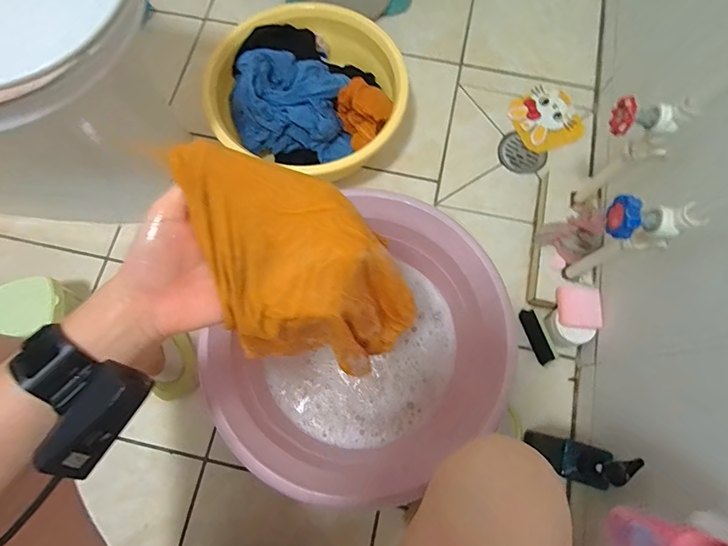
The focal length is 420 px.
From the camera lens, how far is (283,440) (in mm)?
611

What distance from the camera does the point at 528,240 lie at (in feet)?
2.69

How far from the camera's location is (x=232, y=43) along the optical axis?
0.81m

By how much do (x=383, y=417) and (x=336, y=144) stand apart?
0.52 meters

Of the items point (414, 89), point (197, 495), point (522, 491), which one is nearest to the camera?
point (522, 491)

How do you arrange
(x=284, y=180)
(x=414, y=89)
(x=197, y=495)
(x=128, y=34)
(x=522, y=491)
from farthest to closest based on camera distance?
(x=414, y=89) > (x=197, y=495) > (x=128, y=34) > (x=284, y=180) > (x=522, y=491)

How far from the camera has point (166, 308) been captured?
28.3 cm

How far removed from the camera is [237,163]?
281 millimetres

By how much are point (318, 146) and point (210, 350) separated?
43.7cm

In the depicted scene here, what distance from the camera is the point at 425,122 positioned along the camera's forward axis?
920mm

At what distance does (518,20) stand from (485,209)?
52.3 cm

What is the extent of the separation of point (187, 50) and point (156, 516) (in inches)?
38.58

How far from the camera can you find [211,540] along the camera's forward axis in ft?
2.25

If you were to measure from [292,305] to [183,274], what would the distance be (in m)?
0.08

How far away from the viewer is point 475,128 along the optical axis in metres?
0.92

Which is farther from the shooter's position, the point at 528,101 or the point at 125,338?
the point at 528,101

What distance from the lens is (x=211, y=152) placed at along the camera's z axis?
10.80 inches

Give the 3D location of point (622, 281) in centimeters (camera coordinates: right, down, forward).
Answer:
(42.5, 1.4, 68.4)

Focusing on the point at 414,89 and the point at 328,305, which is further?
the point at 414,89

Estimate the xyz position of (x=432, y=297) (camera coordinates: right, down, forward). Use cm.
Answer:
(12.8, 4.5, 76.9)

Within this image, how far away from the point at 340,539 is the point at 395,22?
1.09 meters

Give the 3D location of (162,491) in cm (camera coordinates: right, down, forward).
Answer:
(-34.9, 37.7, 71.8)

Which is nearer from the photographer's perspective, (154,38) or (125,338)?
(125,338)
